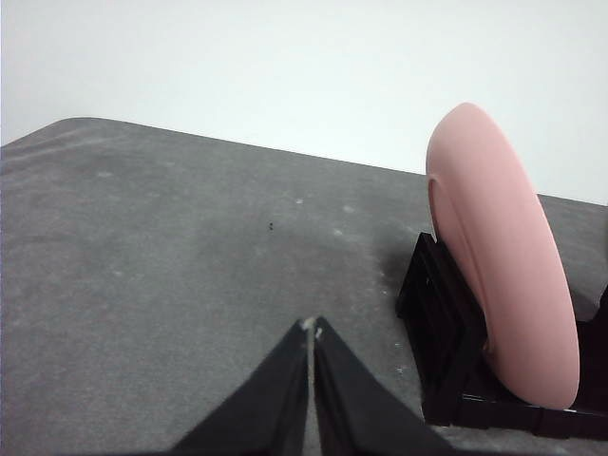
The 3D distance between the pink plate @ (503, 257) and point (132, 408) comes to 22.3 cm.
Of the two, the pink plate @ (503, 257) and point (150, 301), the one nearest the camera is the pink plate @ (503, 257).
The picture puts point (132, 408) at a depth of 25.5 cm.
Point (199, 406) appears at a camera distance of 26.4 cm.
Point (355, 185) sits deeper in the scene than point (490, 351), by 38.9 cm.
